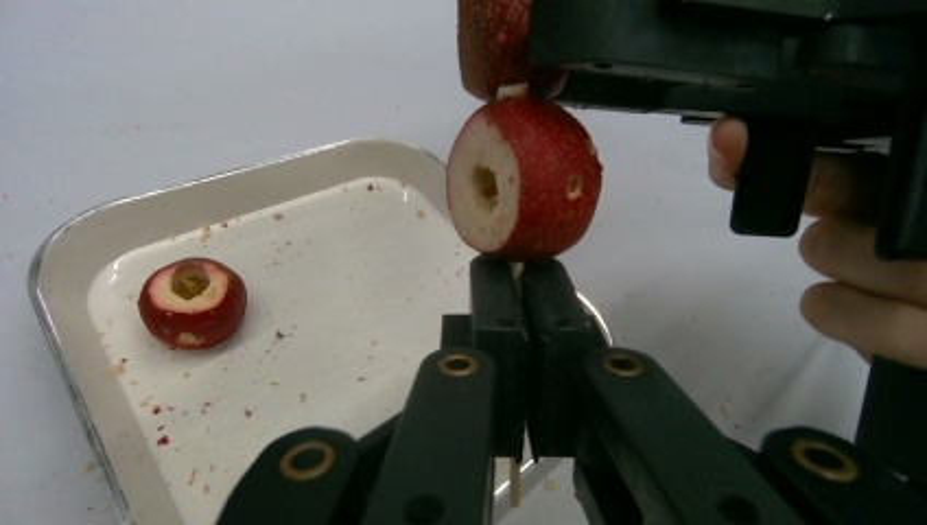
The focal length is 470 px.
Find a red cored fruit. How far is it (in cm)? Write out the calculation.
Location: (195, 294)
Edges: (192, 259), (192, 348)
Size in the image = 348 − 259 = 89 px
True size ≈ 2.8 cm
Distance from the camera = focal length × true size / size in the image = 470 × 2.8 / 89 = 14.8 cm
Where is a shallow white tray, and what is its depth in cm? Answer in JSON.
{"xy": [322, 222], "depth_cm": 19.8}
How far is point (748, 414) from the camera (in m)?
0.188
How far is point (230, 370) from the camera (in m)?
0.148
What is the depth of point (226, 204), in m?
0.184
